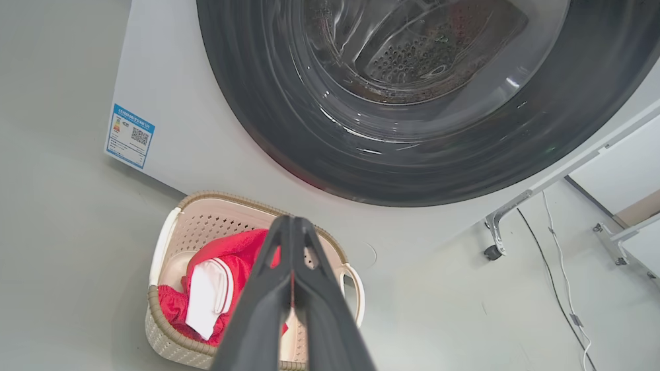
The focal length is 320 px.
Prompt: the depth at the point at (499, 155)? Say it as you would aloud.
Response: sixteen inches

Prompt: Quick one: the point at (22, 213) nearer the lens than the point at (607, 170)?
Response: yep

Prompt: depth check: the point at (207, 1) vs the point at (441, 159), which is farther
Response: the point at (441, 159)

Prompt: How far is it from the point at (22, 213) over to the point at (499, 155)? Say it as you would aloud.
Response: twenty-five inches

Prompt: Estimate the real-world distance between the point at (207, 1) and the point at (441, 159). Say it as you would aloud.
Response: thirteen inches

Prompt: Where along the depth axis is the point at (373, 44), counting from the camera? Say it as you would aloud.
Response: sixteen inches

Prompt: Using depth, how far is the point at (87, 253) from the point at (373, 44)? Say it as you would aloud.
Response: nineteen inches

Prompt: What is the depth value of the point at (87, 253)? Say it as you would aloud.
Response: sixteen inches

